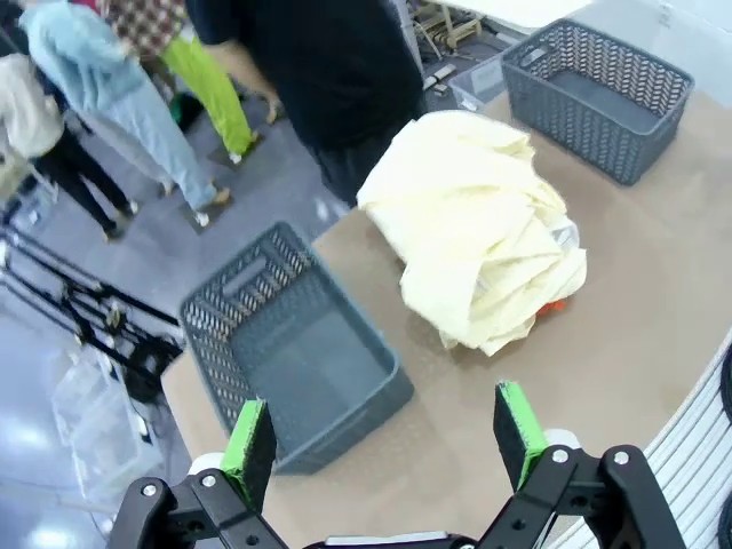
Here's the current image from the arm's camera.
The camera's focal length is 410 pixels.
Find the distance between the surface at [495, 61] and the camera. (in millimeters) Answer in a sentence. Its depth is about 1942 mm.
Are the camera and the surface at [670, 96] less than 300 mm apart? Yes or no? No.
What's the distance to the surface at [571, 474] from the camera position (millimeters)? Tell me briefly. 85 mm from the camera.
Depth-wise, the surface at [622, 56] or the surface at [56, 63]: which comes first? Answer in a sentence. It looks like the surface at [622, 56] is nearer.
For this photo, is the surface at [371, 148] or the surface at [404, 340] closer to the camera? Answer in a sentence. I'd say the surface at [404, 340].
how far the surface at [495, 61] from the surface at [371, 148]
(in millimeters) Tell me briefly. roughly 1469 mm
